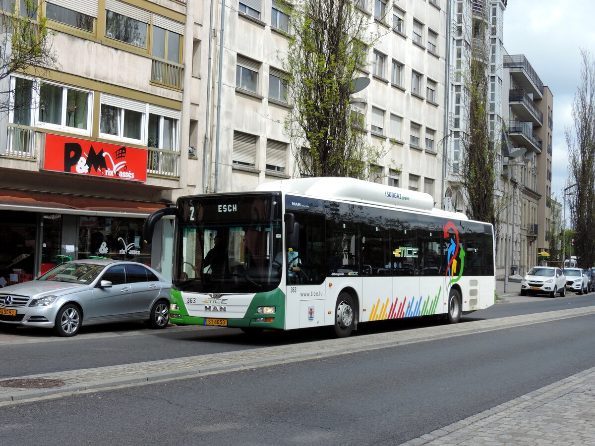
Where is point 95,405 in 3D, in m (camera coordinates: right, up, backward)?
(-2.00, -1.81, -7.63)

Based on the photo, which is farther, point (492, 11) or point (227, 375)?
point (492, 11)

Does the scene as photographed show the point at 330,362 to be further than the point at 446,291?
No

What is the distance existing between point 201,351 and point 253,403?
473 cm

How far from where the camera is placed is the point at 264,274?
13688 mm

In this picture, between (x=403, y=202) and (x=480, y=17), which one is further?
(x=480, y=17)

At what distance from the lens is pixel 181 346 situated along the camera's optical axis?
44.1 ft

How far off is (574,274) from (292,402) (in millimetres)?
45383

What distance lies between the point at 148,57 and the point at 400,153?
70.4 feet

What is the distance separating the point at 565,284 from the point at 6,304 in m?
39.2

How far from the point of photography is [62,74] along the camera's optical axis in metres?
22.2

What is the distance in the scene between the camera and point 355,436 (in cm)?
675

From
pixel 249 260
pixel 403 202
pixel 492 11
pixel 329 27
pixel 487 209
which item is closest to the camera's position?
pixel 249 260

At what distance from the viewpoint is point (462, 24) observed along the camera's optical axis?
152ft

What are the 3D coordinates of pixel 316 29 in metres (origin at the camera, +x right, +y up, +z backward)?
(0.59, 5.95, -23.61)

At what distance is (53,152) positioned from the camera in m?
21.4

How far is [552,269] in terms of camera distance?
4425 centimetres

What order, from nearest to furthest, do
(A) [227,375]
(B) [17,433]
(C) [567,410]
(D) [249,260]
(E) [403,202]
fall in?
1. (B) [17,433]
2. (C) [567,410]
3. (A) [227,375]
4. (D) [249,260]
5. (E) [403,202]

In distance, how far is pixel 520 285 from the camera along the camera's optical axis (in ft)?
194

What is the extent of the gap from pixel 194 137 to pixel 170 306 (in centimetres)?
1429

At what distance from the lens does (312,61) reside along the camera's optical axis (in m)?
23.6

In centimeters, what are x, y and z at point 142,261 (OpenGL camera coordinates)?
(-525, -132, -2602)

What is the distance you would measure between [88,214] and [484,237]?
1155 cm
